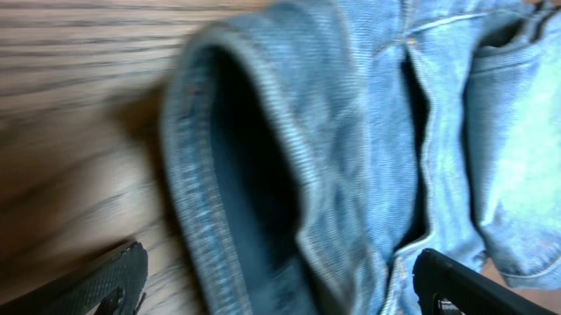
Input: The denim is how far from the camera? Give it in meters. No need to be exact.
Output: 0.17
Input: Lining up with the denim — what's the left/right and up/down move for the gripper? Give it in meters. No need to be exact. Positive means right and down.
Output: (+0.08, -0.02)
